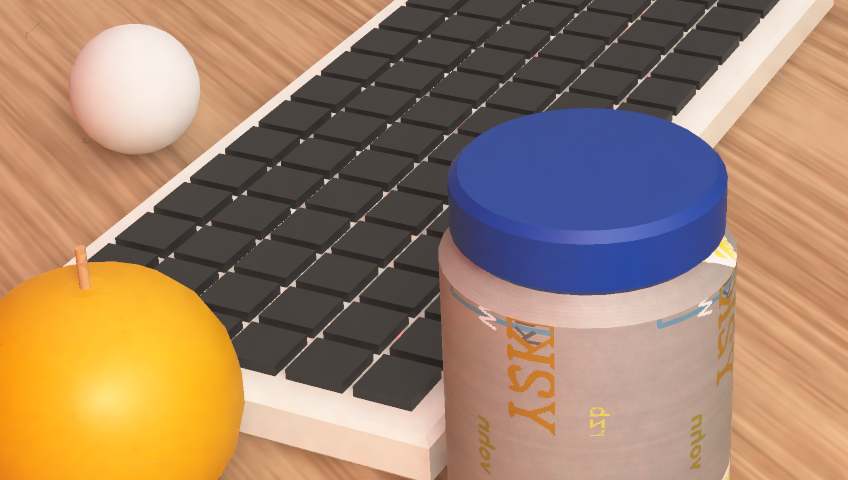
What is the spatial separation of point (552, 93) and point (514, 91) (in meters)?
0.012

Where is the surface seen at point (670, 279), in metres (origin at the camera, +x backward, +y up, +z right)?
(-0.452, -0.008, 0.050)

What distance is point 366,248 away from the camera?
0.598 m

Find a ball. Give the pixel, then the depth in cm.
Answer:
[134, 89], 66.3 cm

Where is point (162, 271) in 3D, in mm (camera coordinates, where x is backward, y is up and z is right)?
(-592, -8, -69)

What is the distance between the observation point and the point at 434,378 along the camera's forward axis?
543mm

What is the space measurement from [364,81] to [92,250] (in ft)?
0.393

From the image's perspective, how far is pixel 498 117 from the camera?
66.3 centimetres

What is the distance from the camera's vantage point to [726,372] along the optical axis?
0.475 meters

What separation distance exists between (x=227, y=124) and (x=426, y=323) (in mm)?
164

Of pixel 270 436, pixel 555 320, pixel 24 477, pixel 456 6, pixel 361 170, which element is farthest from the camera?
pixel 456 6

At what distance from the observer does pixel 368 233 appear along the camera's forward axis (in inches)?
23.83

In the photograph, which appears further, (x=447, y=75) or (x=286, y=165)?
(x=447, y=75)

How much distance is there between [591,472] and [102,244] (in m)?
0.197

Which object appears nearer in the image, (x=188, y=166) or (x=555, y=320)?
(x=555, y=320)

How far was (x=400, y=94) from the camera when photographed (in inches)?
26.73

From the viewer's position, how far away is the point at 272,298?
58.2 cm

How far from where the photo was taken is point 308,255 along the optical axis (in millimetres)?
596
